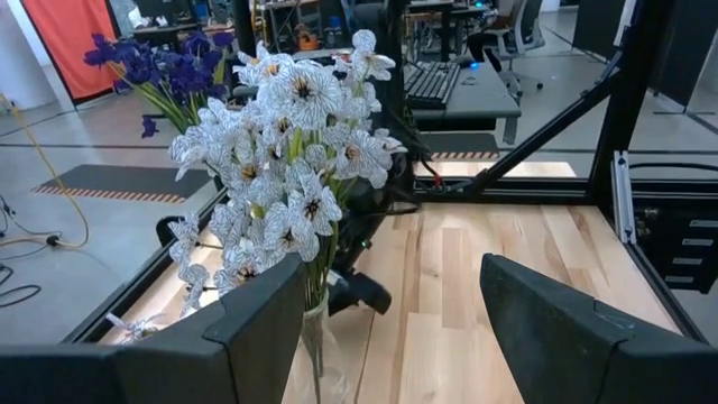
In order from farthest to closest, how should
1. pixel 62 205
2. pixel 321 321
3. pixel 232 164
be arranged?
pixel 62 205 → pixel 321 321 → pixel 232 164

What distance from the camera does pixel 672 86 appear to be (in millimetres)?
3300

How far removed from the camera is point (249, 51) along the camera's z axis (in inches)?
40.15

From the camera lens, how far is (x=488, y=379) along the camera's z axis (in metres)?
0.390

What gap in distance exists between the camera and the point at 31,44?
4.245 m

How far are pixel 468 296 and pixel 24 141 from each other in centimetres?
496.6

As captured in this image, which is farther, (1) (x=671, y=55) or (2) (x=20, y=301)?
(1) (x=671, y=55)

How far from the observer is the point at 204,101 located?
555mm

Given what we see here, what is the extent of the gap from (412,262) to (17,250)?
2641mm

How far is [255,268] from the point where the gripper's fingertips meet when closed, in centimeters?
11.2

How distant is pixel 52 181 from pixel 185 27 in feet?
6.037

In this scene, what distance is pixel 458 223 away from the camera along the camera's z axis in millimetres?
638

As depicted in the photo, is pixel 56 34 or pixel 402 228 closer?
pixel 402 228

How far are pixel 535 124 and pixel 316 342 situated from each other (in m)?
3.106

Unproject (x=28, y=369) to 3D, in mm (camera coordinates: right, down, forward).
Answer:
(-33, 16, 36)

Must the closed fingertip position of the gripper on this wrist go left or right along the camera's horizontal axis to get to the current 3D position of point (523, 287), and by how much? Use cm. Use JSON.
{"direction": "right", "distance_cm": 2.7}

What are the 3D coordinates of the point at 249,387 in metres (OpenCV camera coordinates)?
(-0.021, 0.034, 0.068)

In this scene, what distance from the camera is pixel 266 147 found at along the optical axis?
23.0cm

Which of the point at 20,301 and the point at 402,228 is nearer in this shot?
the point at 402,228

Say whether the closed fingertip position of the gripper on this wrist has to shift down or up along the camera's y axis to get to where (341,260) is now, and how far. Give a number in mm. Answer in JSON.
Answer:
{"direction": "down", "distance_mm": 50}

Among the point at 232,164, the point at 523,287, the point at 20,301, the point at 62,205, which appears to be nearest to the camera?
the point at 523,287

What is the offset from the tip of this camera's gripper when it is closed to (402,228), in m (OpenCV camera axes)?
(0.060, 0.021, 0.531)

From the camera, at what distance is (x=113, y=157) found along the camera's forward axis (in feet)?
10.599

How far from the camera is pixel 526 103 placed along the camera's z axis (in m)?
3.402

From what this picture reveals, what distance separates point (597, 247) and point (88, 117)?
5426 mm

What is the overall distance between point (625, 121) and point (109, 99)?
605.5 cm

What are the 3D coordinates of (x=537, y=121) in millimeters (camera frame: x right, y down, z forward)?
(1464, -697, 3013)
